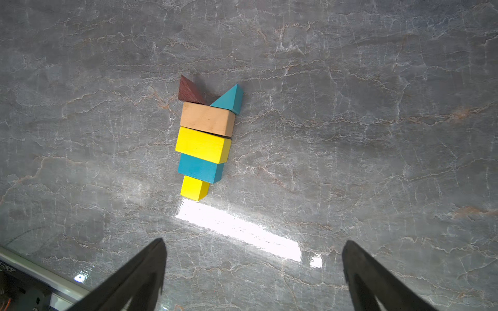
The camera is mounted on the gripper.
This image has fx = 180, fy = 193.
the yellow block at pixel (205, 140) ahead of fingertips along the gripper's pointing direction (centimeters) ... 13.3
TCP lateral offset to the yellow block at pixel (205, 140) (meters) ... 0.058 left
